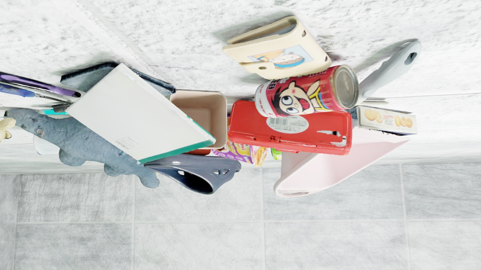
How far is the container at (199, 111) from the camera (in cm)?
58.0
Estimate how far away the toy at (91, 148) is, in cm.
70.4
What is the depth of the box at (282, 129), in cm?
59.3
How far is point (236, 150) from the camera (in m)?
0.647
